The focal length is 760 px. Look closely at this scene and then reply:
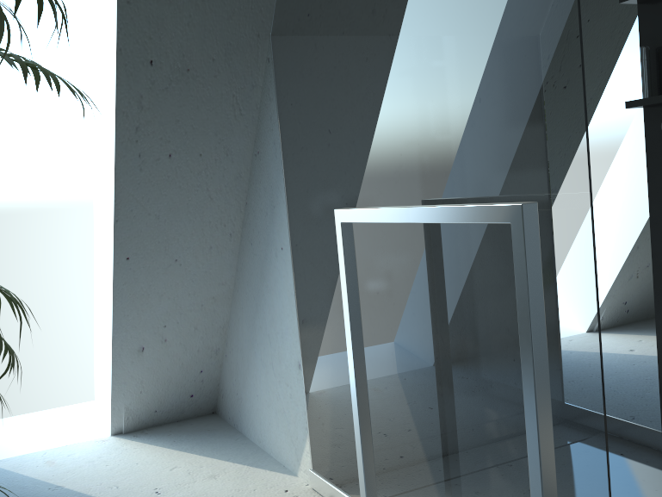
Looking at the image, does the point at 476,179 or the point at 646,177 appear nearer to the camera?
the point at 476,179

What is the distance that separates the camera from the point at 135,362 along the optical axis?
286 cm

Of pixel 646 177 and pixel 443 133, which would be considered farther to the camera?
pixel 646 177

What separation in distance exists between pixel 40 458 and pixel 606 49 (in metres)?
2.45

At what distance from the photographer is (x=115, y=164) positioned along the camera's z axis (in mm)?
2286

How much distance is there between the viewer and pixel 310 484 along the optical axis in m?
2.36

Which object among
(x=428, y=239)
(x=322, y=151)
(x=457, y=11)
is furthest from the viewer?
(x=322, y=151)

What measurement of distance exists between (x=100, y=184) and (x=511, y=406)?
1681 millimetres

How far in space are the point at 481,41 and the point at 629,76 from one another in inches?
46.1

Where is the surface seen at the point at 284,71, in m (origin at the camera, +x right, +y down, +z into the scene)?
(-0.13, -0.50, 2.16)

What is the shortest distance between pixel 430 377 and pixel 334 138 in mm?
657

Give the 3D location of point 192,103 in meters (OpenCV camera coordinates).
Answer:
(-0.41, -0.43, 2.26)

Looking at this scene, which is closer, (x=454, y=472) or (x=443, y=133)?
(x=443, y=133)

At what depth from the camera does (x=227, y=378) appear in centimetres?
303

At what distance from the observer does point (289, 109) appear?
7.08 ft

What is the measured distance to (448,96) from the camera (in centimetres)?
147

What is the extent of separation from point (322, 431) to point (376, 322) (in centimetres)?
54

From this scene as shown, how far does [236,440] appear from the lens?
2.86 metres

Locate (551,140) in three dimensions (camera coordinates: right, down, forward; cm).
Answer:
(35, -17, 123)

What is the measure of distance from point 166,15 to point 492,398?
133 cm

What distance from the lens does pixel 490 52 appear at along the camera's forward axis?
1.34 meters

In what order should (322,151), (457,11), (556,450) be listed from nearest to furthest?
(556,450), (457,11), (322,151)

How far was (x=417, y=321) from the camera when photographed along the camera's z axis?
1.67m
